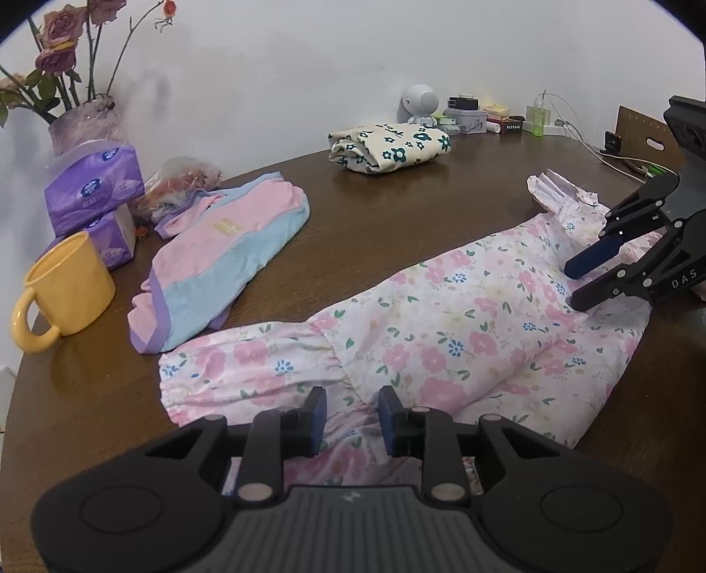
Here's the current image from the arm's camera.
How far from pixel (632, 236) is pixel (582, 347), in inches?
4.9 in
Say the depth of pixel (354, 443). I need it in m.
0.141 m
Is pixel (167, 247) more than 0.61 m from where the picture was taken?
No
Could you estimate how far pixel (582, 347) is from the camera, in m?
0.174 m
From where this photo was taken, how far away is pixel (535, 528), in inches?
1.8 in
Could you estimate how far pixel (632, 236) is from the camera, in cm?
19.5 cm
